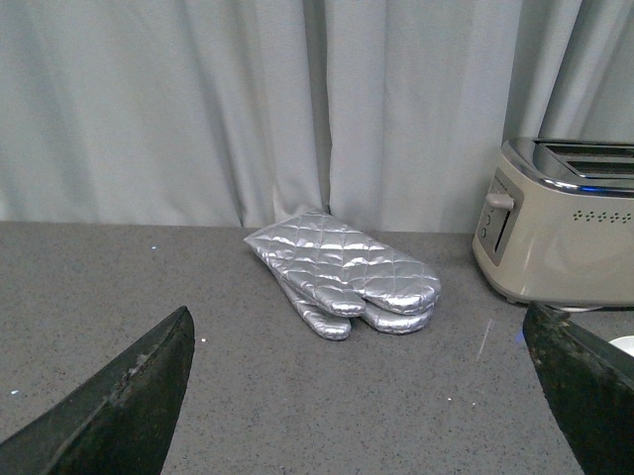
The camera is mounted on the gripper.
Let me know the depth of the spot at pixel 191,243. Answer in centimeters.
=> 63.5 cm
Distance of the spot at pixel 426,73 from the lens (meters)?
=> 0.549 m
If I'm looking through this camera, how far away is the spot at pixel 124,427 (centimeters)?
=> 6.9 cm
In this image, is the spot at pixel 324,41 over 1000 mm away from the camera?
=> no
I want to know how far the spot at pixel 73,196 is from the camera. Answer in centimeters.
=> 65.5 cm
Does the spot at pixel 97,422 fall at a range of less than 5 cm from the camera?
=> no
